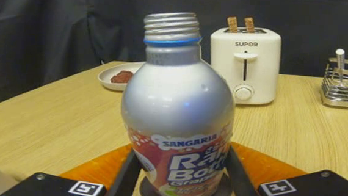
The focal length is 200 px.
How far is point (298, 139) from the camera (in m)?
0.247
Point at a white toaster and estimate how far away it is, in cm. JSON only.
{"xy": [245, 64], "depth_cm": 33.7}
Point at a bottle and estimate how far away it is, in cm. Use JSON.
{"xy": [177, 111], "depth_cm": 9.2}
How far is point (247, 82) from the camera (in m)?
0.355
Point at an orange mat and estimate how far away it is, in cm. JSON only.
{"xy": [270, 166], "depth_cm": 9.9}
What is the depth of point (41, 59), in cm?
74.1
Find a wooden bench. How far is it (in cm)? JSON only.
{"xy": [331, 142], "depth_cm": 21.8}
